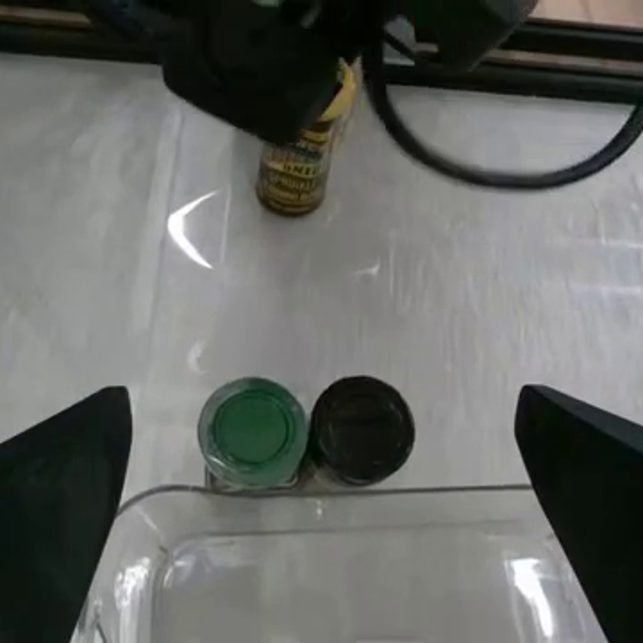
the tray at pixel (338, 554) offset from gripper (L/R) (inches; count right as positive) = 0.8
Cam view up-or-down from the gripper axis for the tray at pixel (338, 554) = down
